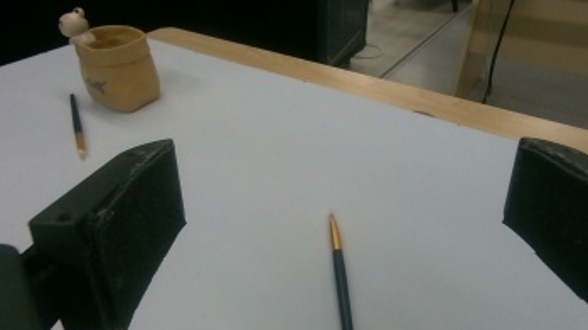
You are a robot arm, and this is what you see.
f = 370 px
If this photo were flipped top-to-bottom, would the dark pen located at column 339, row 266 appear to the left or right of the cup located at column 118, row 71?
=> right
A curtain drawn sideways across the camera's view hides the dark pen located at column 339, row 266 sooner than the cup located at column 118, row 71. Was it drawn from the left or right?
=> right
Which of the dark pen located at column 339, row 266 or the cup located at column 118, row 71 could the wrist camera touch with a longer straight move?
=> the cup
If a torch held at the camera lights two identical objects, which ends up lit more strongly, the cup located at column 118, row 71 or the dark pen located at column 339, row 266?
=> the dark pen
